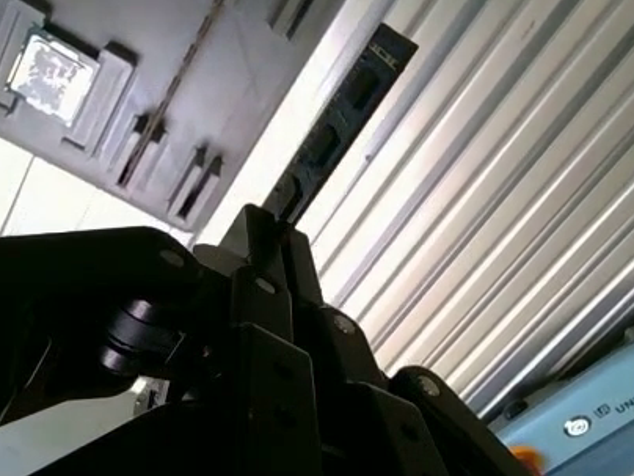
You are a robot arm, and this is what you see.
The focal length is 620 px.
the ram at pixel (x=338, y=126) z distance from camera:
143 millimetres
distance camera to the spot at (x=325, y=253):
377 millimetres
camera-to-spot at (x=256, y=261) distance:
132 millimetres
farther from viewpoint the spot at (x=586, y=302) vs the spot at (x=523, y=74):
the spot at (x=586, y=302)
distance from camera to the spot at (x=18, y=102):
307 millimetres
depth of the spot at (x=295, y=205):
153 millimetres
